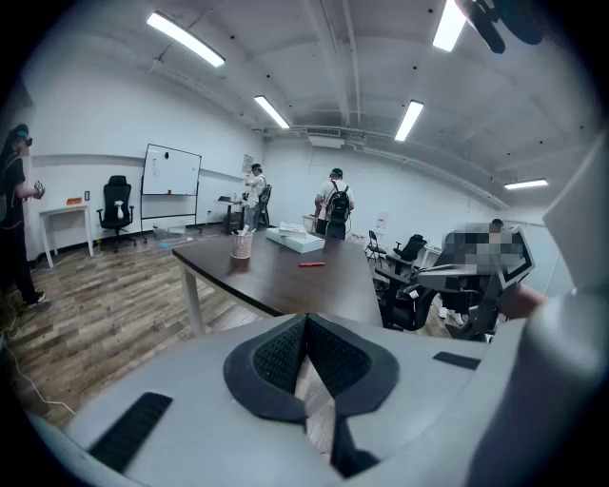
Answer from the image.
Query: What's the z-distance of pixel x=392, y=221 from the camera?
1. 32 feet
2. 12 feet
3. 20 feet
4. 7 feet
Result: 2
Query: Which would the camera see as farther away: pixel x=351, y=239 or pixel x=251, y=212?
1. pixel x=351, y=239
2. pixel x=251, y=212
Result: 1
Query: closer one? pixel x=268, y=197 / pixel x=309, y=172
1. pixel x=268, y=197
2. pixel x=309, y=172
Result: 1
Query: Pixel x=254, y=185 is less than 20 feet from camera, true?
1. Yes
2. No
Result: 1
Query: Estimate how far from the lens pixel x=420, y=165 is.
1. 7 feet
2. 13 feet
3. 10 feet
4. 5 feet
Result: 3
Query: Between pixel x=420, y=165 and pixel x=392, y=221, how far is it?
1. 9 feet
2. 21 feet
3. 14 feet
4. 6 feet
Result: 4
